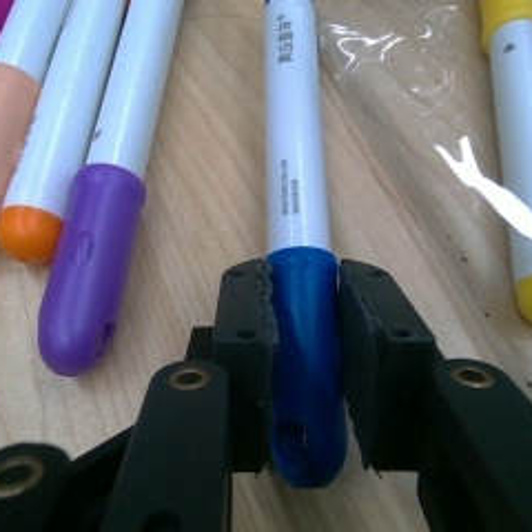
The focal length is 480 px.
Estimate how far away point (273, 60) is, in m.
0.131
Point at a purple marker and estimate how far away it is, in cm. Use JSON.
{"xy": [83, 300], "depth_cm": 10.0}
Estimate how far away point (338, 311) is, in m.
0.089
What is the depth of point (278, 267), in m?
0.092
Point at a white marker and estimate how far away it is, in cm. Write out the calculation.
Position in the image: (76, 78)
Edge pixels: (35, 118), (90, 136)
Size in pixels = √((90 - 35)² + (136 - 118)²) = 58 px
True size ≈ 1.4 cm
Depth = focal length · true size / size in pixels = 480 · 1.4 / 58 = 11.6 cm
